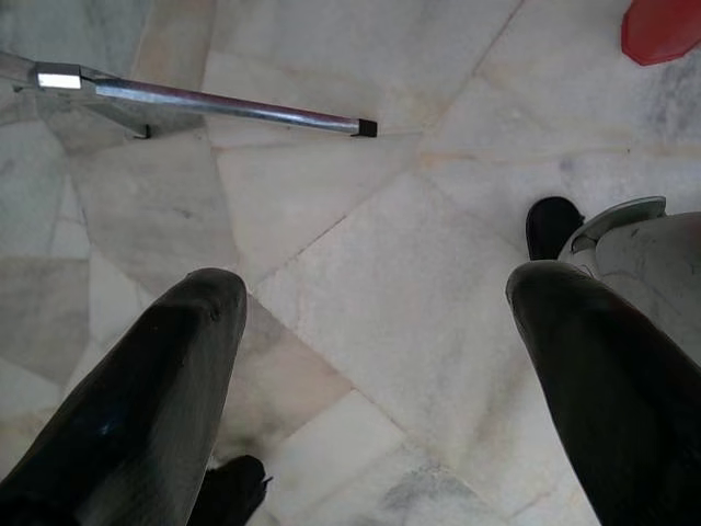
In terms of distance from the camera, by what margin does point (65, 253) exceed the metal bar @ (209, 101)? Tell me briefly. About 0.378m further away.
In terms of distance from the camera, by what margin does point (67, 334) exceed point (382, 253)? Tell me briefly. About 0.222m further away.
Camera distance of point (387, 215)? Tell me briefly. Point (387, 215) sits about 0.649m away.
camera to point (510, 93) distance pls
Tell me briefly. Approximately 0.583m.
